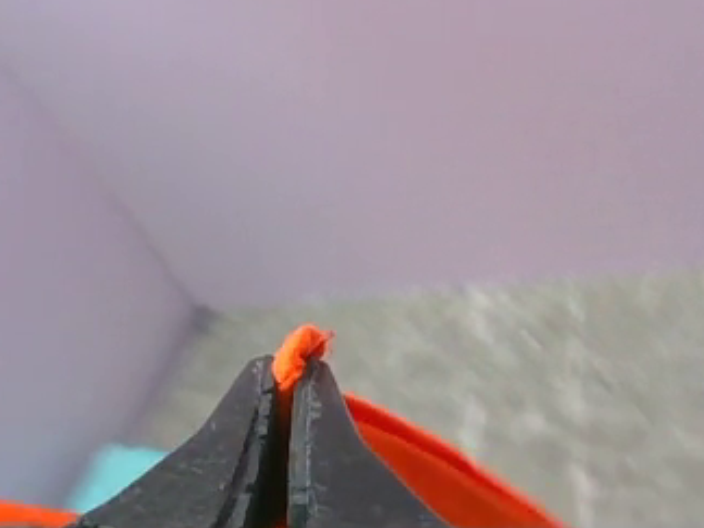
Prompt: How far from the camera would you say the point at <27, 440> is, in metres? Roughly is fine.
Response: 1.01 m

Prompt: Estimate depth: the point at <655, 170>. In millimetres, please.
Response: 806 mm

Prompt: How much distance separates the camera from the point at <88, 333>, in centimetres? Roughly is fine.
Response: 111 cm

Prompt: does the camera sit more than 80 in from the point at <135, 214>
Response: No

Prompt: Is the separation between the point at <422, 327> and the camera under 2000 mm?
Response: Yes

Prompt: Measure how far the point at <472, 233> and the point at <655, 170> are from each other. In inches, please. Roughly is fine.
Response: 8 in

